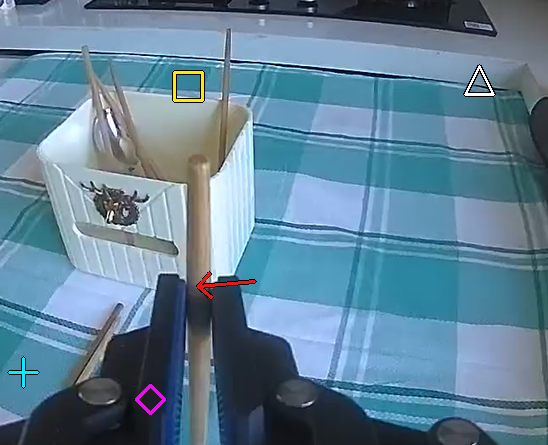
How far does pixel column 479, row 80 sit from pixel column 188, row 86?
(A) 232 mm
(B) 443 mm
B
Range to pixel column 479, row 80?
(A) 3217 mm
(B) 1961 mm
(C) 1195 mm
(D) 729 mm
D
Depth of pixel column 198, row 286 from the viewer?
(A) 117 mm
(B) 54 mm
A
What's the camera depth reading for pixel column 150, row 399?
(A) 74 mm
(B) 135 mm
A
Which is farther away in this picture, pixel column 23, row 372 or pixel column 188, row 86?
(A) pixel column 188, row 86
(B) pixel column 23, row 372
A
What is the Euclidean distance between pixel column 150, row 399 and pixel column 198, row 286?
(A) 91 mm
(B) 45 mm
B
